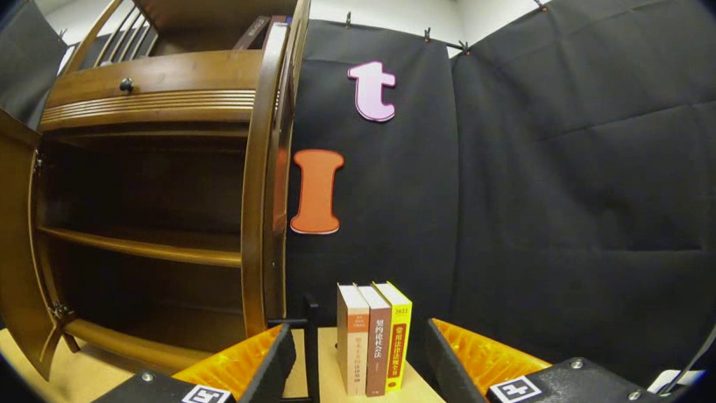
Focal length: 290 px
From the camera's viewpoint, the farther of the spot at (190, 137) and the spot at (481, 13) is the spot at (481, 13).
From the camera's viewpoint, the farther of the spot at (315, 291) and the spot at (148, 176) is the spot at (315, 291).
From the camera's viewpoint, the farther of the spot at (513, 321) and the spot at (320, 18) is the spot at (320, 18).
From the look of it, the spot at (336, 233) is 101.0 centimetres from the camera.
The vector from the spot at (190, 137) to the spot at (148, 176) has a length of 29.0 centimetres.
